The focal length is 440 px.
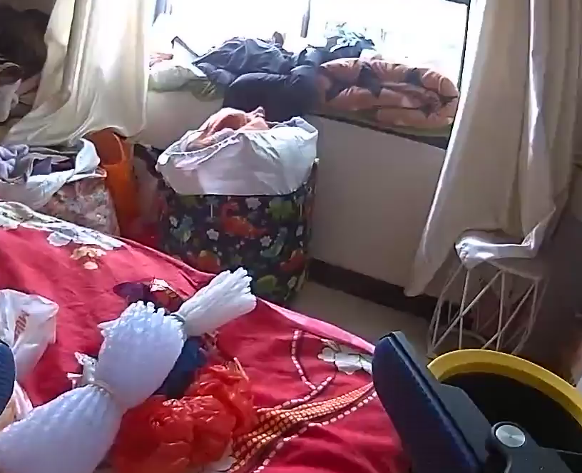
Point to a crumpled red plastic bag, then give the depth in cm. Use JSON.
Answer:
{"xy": [180, 434], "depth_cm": 25.3}

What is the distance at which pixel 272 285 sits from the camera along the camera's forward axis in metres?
1.41

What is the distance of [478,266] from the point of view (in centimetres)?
131.8

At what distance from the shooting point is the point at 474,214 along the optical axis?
1375 mm

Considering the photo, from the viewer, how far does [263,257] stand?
1.35 metres

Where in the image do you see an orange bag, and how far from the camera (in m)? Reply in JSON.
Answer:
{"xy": [116, 177], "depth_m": 1.583}

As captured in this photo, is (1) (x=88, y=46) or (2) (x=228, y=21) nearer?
(1) (x=88, y=46)

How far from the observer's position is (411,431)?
94 millimetres

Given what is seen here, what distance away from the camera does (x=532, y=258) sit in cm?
121.2

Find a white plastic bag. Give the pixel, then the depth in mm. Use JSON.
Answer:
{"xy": [14, 316], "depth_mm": 290}

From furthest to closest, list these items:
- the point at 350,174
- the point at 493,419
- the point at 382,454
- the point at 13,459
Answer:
the point at 350,174
the point at 493,419
the point at 382,454
the point at 13,459

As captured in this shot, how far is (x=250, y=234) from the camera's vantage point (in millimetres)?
1308

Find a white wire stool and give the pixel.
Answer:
(487, 290)

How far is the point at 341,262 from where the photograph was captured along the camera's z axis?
1.72m

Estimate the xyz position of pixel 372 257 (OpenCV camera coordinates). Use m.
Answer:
(0.318, 0.082, 1.682)

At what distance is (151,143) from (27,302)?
5.284 ft

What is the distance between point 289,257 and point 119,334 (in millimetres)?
1155

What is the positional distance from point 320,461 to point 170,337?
0.16m

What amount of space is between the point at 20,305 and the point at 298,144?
1.13 metres

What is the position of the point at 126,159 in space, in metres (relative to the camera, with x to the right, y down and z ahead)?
(-0.645, -0.309, 1.636)

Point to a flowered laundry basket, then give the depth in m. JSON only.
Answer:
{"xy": [238, 219], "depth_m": 1.290}

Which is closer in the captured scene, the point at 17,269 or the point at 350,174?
the point at 17,269
